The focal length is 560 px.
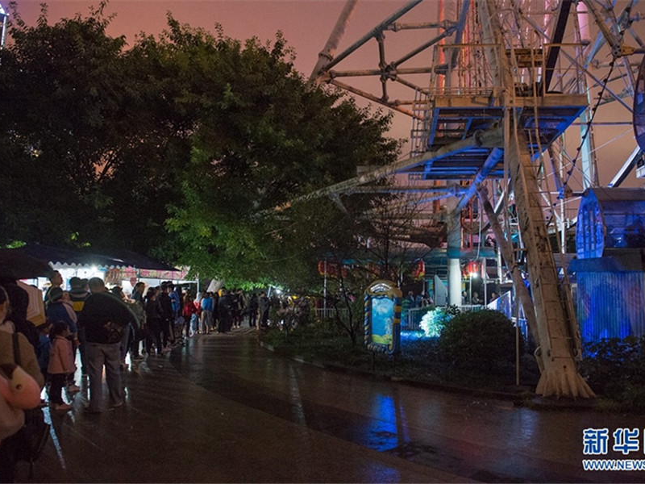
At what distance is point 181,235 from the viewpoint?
23363 mm

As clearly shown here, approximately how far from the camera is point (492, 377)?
11121mm

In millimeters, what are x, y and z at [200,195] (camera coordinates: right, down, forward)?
(-4857, -1845, 22279)

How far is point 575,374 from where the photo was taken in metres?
9.53

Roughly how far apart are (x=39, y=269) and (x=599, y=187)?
1413 cm

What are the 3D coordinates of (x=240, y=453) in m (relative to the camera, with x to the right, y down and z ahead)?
(-0.92, 2.37, 6.28)

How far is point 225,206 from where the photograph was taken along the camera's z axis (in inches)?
899

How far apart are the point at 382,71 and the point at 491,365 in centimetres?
2000

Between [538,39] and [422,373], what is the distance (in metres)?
16.8

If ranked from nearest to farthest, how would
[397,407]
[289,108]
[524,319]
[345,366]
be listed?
[397,407] → [345,366] → [524,319] → [289,108]

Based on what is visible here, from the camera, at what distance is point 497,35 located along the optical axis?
1368 cm

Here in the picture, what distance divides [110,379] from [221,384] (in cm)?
262

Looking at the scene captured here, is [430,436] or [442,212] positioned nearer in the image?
[430,436]

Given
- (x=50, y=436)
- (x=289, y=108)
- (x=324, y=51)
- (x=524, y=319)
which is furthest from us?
(x=324, y=51)

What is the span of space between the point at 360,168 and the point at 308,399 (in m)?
10.6

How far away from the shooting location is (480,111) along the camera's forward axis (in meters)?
13.0

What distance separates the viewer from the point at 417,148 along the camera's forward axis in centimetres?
1683

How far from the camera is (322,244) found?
1577 centimetres

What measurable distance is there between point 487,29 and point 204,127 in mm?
12174

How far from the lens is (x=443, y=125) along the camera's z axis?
15.2 metres

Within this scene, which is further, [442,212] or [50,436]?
[442,212]

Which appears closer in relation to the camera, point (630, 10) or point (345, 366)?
point (345, 366)

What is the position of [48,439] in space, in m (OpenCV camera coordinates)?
(-3.29, 2.37, 6.73)
